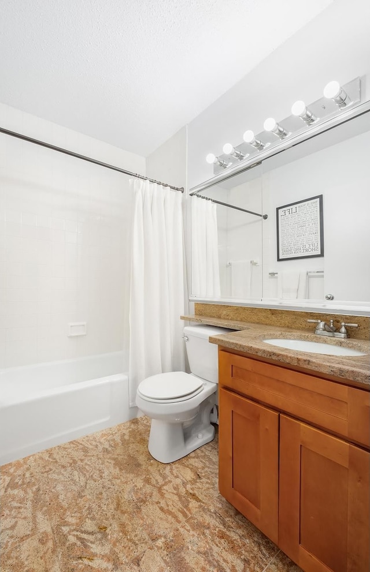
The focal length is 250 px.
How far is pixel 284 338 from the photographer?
1.29 metres

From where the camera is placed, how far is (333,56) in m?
1.29

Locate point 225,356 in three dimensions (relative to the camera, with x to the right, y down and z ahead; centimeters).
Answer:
(18, 31, 110)

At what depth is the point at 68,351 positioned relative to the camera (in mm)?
2287

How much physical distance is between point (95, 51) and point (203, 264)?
1567mm

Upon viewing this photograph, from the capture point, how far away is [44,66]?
1635mm

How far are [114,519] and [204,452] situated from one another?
0.65 m

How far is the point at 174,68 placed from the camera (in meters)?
1.67

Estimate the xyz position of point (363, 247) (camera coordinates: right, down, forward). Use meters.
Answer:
(0.83, -0.18, 1.15)

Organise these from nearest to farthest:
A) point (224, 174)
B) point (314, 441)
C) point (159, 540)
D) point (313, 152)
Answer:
point (314, 441) < point (159, 540) < point (313, 152) < point (224, 174)

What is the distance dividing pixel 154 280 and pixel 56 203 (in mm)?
1163

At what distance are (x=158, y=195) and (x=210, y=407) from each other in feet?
5.69

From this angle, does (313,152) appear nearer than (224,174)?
Yes

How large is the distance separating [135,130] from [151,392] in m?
2.27

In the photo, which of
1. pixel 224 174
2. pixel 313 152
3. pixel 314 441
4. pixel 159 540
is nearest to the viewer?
pixel 314 441

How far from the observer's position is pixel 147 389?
1496 millimetres

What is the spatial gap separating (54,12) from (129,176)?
139 cm

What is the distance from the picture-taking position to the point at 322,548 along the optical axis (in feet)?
2.54

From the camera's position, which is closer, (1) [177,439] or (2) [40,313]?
(1) [177,439]

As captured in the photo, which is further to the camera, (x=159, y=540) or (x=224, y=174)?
(x=224, y=174)

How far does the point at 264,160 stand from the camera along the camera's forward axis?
1576mm

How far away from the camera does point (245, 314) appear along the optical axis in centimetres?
171

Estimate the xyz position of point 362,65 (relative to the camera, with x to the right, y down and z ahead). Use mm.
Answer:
(856, -1063, 1190)
